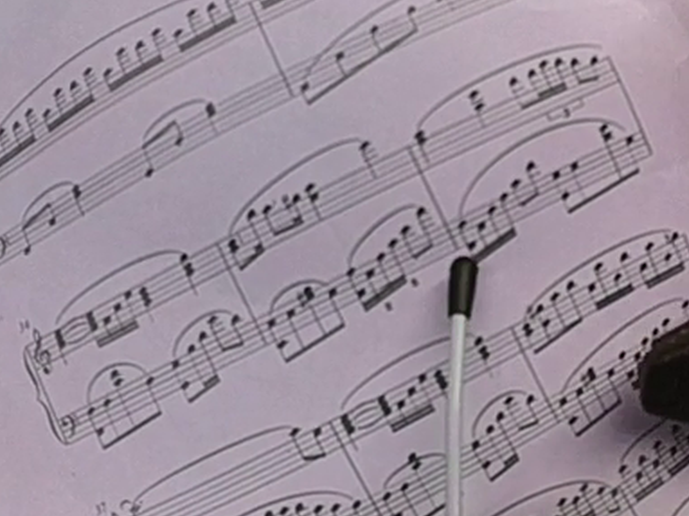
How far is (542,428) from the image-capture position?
0.399 feet

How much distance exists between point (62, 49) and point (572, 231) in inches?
4.99

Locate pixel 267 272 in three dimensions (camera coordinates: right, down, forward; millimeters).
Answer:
(-17, 3, 130)

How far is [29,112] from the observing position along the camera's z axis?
0.133 meters

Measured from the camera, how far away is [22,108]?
0.133 meters

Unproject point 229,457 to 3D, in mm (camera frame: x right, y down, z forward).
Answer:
(-26, 43, 125)

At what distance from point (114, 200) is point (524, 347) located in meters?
0.097

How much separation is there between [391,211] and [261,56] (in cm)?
4.5

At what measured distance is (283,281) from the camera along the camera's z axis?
12.9 centimetres

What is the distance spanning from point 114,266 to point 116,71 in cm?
4.5

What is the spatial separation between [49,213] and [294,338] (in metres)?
0.067

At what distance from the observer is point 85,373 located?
0.429 ft

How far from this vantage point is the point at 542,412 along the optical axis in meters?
0.122

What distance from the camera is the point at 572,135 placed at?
0.412 ft

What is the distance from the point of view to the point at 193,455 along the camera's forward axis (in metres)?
0.126

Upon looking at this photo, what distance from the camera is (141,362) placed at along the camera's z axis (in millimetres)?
130

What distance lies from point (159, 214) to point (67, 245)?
0.025 metres

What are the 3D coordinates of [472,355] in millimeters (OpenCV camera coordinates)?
(27, 20, 124)
